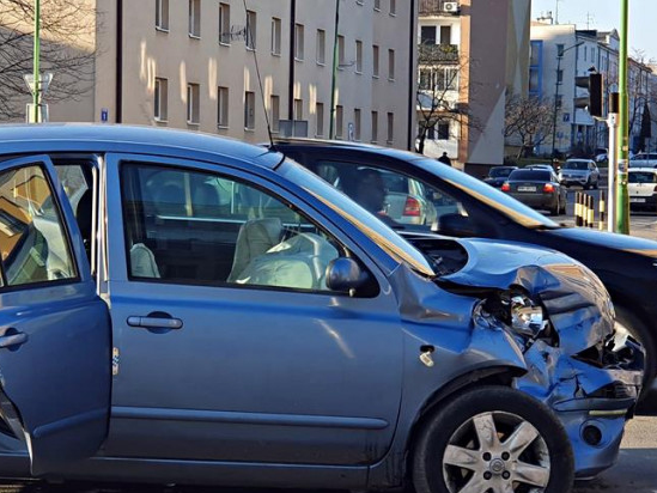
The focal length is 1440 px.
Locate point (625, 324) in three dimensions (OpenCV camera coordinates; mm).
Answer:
(1903, 505, 9367)

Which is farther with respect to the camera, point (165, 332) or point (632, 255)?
point (632, 255)

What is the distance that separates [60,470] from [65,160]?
4.27ft

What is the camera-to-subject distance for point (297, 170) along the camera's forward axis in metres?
6.46

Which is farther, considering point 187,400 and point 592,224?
point 592,224

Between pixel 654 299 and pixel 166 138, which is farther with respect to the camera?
pixel 654 299

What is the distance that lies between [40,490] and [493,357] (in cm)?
224

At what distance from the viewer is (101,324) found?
578 cm

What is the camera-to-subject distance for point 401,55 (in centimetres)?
7175

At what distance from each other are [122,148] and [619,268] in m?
4.34

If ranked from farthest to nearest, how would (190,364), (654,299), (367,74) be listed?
1. (367,74)
2. (654,299)
3. (190,364)

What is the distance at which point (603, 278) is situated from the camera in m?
9.38

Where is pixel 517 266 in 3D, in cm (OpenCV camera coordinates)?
(89, 9, 684)

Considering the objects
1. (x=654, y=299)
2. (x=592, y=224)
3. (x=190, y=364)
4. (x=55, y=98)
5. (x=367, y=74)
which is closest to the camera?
(x=190, y=364)

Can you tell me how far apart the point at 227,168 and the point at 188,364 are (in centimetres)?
88

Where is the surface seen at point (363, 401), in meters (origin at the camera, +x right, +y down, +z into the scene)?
(0.14, 0.64, 5.91)

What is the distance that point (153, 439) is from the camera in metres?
5.83

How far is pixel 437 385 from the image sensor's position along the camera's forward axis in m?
5.97

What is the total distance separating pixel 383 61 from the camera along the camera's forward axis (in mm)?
69430

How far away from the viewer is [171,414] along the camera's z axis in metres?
5.82

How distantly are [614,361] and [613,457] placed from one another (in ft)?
1.93

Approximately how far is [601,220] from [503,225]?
86.6ft

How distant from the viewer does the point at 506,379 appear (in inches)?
242
